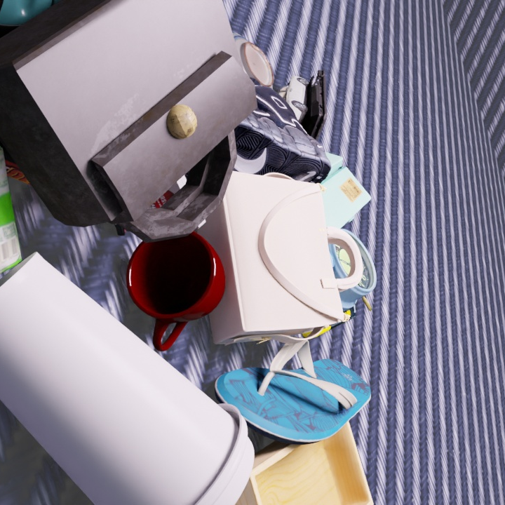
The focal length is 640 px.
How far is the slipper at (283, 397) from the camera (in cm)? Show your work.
Edges: (215, 381), (370, 397)
Actual size across the line of sight ≈ 17.9 cm
Size in the image = √((370 − 215)² + (397 − 381)²) = 156 px
Distance = focal length × actual size / size in the image = 640 × 17.9 / 156 = 73.4 cm
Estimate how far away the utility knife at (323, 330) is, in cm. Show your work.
Edges: (304, 338), (356, 309)
Actual size across the line of sight ≈ 8.6 cm
Size in the image = √((356 − 304)² + (338 − 309)²) = 60 px
Distance = focal length × actual size / size in the image = 640 × 8.6 / 60 = 91.7 cm
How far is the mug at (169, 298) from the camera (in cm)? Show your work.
Edges: (139, 244), (180, 332)
Actual size across the line of sight ≈ 9.5 cm
Size in the image = √((180 − 139)² + (332 − 244)²) = 97 px
Distance = focal length × actual size / size in the image = 640 × 9.5 / 97 = 62.7 cm
